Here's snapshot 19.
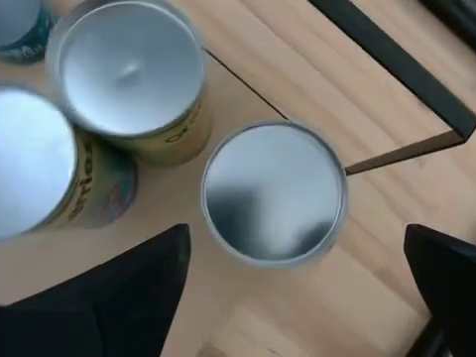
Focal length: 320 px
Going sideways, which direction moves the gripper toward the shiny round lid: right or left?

left

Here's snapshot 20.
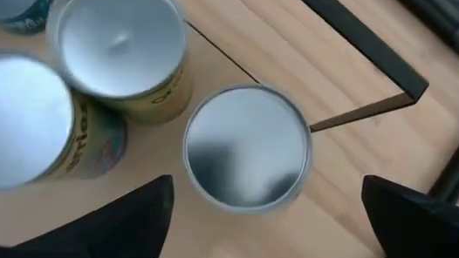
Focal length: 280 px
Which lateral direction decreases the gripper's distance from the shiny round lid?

left

